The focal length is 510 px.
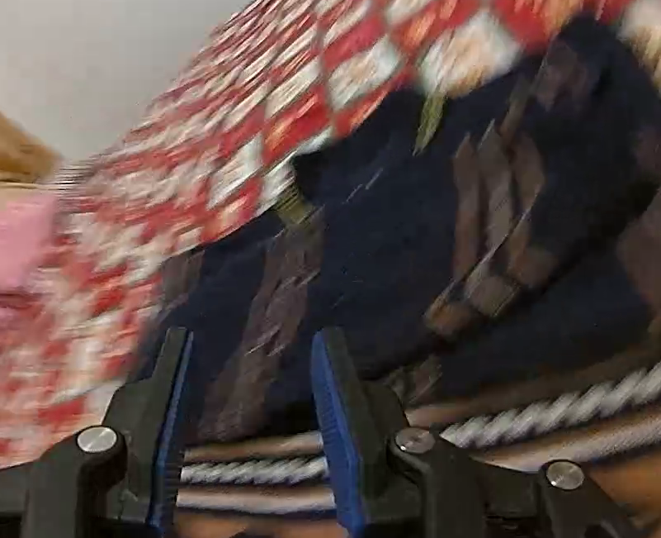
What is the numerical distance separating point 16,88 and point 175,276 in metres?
2.130

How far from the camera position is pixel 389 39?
50.4 cm

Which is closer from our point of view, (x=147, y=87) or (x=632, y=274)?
(x=632, y=274)

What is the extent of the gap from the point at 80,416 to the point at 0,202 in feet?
5.037

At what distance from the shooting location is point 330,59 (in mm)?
571

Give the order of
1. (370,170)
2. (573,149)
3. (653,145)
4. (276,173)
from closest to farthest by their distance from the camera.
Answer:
(653,145)
(573,149)
(370,170)
(276,173)

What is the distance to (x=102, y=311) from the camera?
663 millimetres

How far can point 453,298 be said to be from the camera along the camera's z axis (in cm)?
23.1

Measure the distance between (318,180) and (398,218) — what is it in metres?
0.123

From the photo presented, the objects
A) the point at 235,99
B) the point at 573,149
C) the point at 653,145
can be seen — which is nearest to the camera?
the point at 653,145

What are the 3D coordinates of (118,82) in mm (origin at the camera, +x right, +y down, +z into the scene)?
(-931, -824, 2006)

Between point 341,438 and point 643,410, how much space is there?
131mm

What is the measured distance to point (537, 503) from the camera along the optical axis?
0.074 meters

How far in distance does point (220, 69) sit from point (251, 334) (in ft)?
3.030

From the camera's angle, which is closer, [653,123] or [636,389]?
[636,389]

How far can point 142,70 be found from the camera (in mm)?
2000

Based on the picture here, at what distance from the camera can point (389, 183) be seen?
12.36 inches

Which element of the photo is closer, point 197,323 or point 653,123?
point 653,123

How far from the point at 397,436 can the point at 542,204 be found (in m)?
0.168

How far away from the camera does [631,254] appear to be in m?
0.179

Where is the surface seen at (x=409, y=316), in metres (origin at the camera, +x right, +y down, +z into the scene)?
(0.038, 0.023, 0.243)

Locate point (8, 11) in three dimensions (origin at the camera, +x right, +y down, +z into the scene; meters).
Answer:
(-1.417, -1.141, 1.720)

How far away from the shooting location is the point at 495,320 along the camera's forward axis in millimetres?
214
